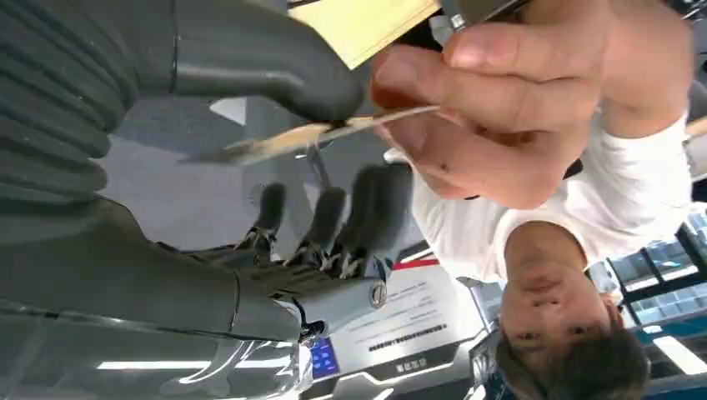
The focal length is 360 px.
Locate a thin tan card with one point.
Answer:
(317, 133)

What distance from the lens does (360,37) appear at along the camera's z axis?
48.4cm
